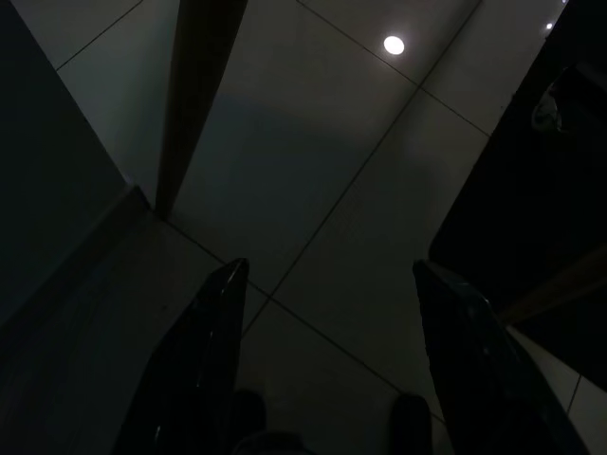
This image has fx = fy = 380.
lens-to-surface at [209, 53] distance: 33.7 centimetres
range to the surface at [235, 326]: 9.9 centimetres
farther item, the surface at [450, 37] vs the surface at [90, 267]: the surface at [450, 37]
